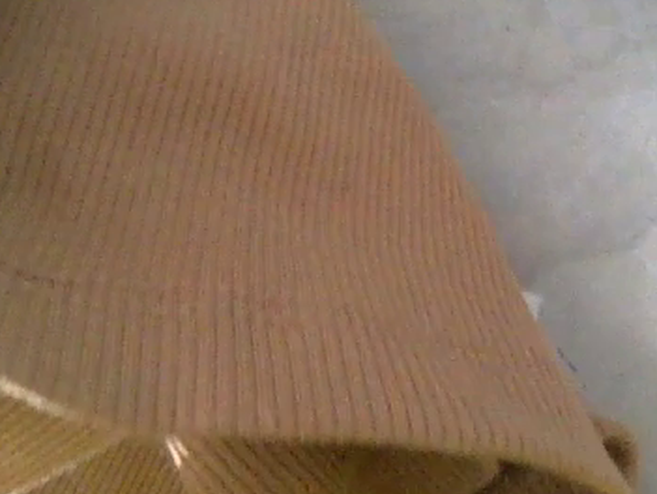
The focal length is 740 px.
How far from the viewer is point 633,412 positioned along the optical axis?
0.379ft

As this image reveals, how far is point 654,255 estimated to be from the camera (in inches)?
4.63

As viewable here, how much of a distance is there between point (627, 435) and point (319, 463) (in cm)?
5.4

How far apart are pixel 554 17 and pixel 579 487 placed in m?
0.088

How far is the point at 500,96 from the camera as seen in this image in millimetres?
139

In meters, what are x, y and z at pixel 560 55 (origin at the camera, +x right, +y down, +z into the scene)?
(0.042, -0.035, 0.133)

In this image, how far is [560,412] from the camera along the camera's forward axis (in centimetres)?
8.2

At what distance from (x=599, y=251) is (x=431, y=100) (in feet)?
0.152

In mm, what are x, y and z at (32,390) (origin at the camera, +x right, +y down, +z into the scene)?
(-25, 12, 63)

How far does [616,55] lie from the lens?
127mm

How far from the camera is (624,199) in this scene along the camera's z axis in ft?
0.401

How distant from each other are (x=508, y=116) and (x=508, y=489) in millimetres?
72

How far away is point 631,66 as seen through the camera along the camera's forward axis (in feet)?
0.411

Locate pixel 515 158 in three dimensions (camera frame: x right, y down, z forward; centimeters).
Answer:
(3.4, -1.6, 13.5)

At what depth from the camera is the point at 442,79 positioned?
0.482 ft

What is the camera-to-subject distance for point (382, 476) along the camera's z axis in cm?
9.0
